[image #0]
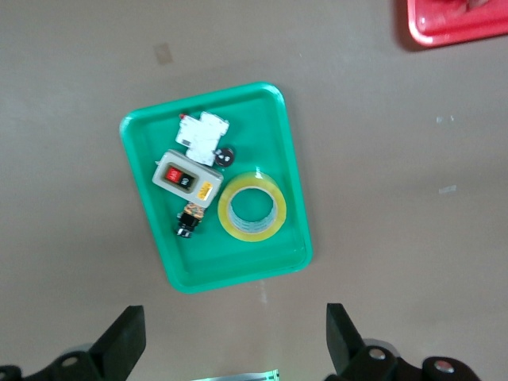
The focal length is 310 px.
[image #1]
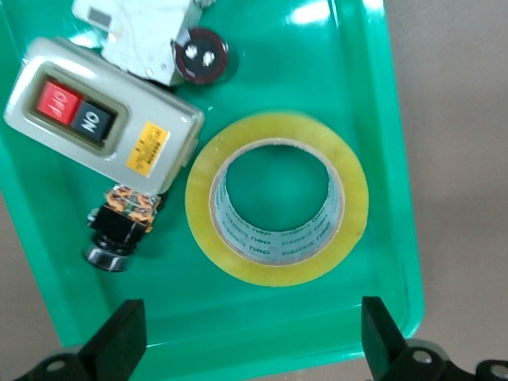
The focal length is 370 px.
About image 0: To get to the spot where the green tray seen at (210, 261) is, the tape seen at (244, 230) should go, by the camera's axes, 0.07 meters to the left, 0.07 meters down and 0.06 meters forward.
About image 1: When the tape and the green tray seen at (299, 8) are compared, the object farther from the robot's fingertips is the green tray.
